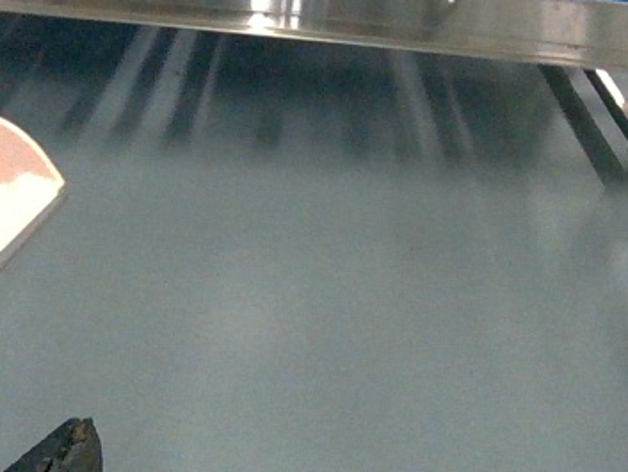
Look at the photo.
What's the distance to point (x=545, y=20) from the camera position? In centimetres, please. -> 107.8
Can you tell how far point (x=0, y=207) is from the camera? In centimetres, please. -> 28.5
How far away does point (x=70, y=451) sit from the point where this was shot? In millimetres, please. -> 88
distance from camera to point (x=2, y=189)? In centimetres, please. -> 29.8
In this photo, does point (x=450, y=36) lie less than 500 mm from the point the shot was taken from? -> no
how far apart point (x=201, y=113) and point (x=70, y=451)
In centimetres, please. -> 137.8
